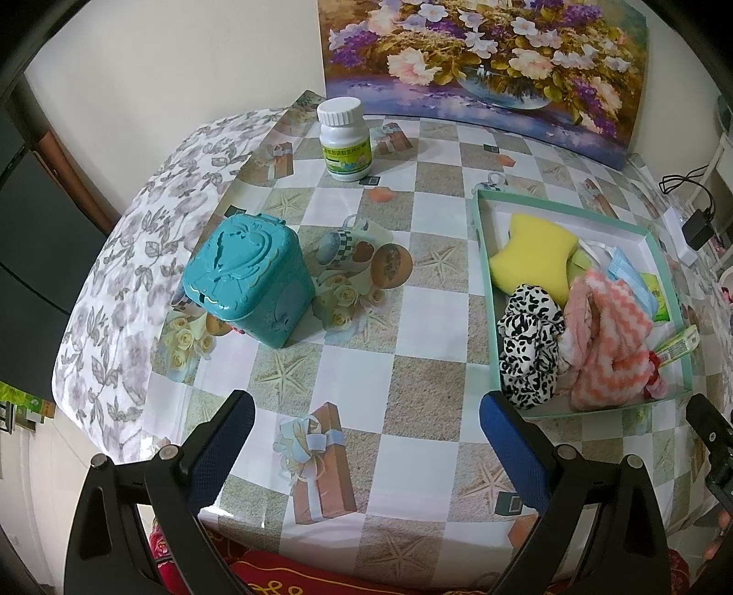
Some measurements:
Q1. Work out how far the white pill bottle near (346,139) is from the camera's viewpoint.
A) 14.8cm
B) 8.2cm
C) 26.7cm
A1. C

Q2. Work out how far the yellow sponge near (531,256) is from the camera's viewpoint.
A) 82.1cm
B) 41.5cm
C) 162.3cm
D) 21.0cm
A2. D

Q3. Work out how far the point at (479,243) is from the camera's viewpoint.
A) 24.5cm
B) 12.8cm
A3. A

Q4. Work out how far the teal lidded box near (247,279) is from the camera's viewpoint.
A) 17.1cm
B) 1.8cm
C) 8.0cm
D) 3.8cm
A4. A

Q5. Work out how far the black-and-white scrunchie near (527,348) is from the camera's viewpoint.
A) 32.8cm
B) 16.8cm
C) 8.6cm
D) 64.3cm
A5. B

